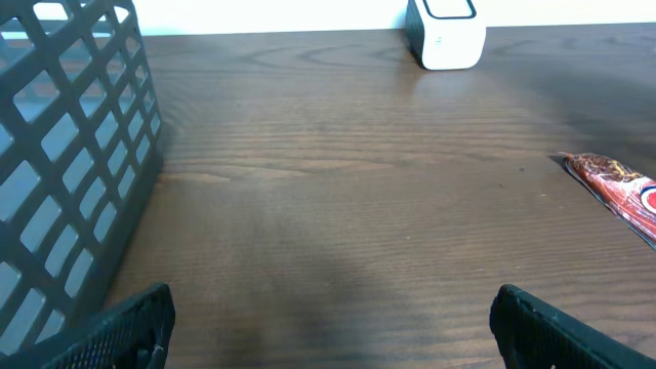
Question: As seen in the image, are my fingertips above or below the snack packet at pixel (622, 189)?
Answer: The fingertips appear below the snack packet at pixel (622, 189) in the image.

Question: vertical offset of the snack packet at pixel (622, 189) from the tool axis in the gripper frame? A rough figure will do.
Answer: It's 0.06 m down.

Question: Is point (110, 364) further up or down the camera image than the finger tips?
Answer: In the camera image, point (110, 364) appears further down.

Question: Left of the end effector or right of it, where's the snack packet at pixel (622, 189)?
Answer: Going by the photo, right.

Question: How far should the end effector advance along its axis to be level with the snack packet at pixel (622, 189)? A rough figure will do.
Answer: Around 0.19 m to go.

